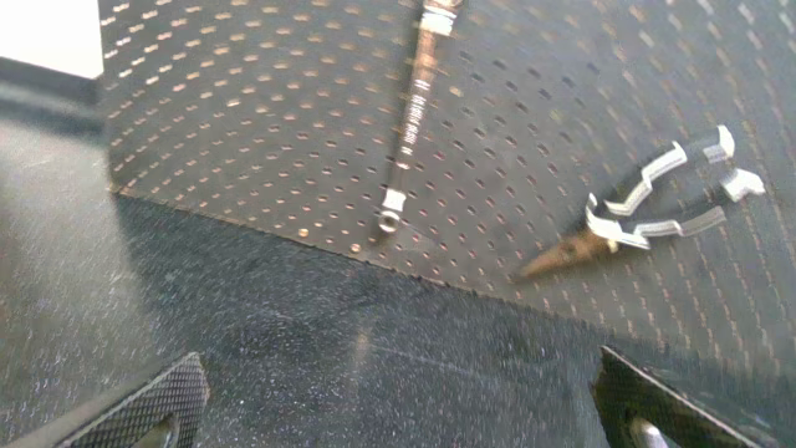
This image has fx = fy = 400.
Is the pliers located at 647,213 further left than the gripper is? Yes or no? No
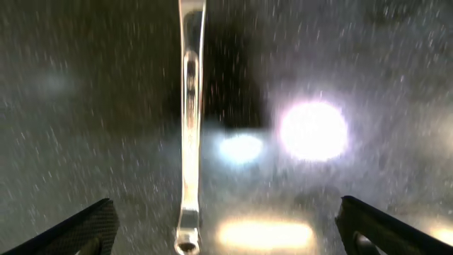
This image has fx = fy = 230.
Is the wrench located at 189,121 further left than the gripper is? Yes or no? Yes
